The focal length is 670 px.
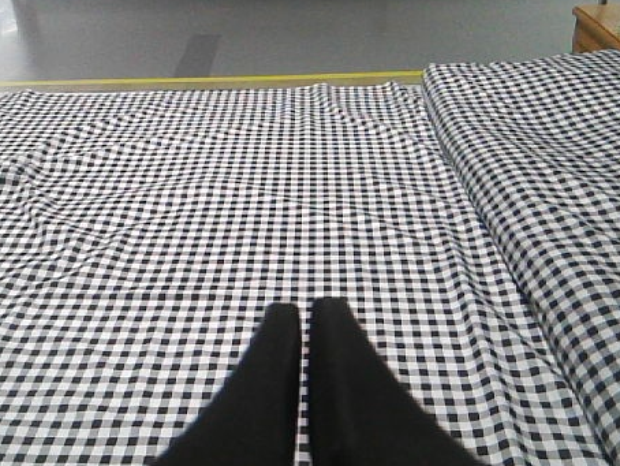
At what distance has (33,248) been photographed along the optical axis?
0.98 m

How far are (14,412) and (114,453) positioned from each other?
5.06 inches

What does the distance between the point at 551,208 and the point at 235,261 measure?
0.42m

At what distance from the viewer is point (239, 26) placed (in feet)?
12.59

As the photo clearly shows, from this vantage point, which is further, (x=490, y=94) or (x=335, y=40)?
(x=335, y=40)

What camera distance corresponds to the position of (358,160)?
46.71 inches

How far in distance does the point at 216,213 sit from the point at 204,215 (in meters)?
0.02

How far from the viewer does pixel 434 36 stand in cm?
354.5

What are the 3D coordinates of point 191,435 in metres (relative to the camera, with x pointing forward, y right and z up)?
(0.077, -0.013, -0.022)

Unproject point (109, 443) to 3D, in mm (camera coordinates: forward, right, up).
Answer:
(678, -193, -202)

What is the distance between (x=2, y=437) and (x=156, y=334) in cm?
19.2

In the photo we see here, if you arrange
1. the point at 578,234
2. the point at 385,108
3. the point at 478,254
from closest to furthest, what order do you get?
the point at 578,234 < the point at 478,254 < the point at 385,108

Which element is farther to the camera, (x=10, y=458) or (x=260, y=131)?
(x=260, y=131)

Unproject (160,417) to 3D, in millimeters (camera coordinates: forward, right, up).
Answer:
(704, -151, -185)

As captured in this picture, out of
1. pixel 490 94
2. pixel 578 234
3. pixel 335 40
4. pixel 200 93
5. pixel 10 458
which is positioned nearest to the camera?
pixel 10 458

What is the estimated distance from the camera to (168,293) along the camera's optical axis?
2.887 ft

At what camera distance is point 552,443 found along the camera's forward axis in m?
0.66

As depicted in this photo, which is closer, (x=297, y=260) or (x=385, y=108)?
(x=297, y=260)

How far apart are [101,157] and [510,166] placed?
0.71m

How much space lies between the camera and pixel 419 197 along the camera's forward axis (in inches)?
42.03

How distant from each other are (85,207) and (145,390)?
440mm

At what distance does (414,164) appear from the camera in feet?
3.83

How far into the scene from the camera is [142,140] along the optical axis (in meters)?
1.29
